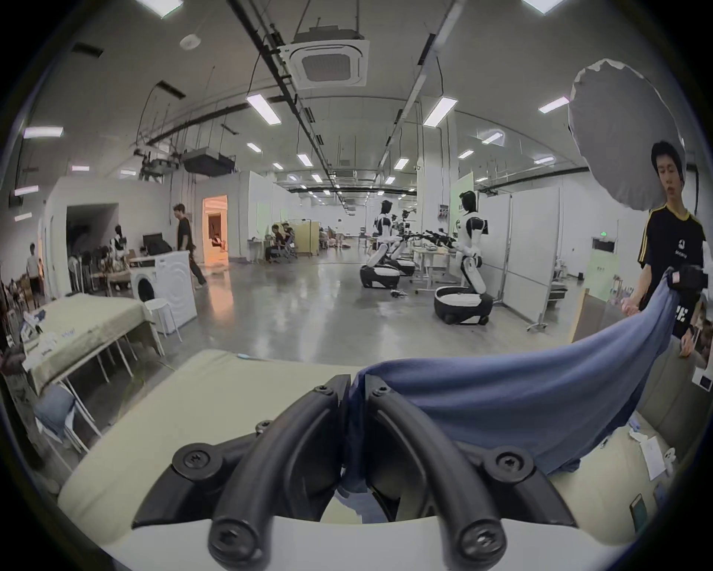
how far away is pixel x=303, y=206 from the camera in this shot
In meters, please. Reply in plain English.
I'd say 7.36 m.
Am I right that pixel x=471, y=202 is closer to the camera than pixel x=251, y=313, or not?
Yes.
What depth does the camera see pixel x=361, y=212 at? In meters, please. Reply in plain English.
7.41 m, roughly.
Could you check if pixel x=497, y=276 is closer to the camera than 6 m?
Yes.
